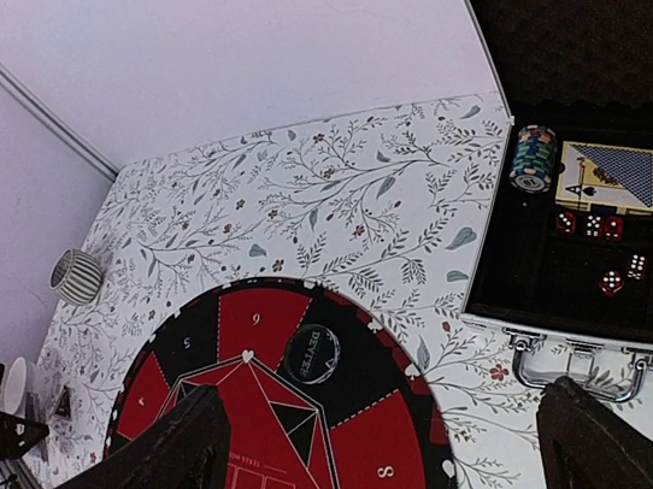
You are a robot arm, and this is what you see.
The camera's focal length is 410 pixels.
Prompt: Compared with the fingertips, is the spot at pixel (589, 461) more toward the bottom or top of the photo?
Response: bottom

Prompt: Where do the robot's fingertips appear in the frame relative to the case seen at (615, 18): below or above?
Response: below

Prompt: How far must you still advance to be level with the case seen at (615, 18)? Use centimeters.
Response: ~22.0 cm

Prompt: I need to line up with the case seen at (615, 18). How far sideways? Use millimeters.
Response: right by 176 mm

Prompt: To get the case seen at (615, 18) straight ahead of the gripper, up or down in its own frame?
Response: up

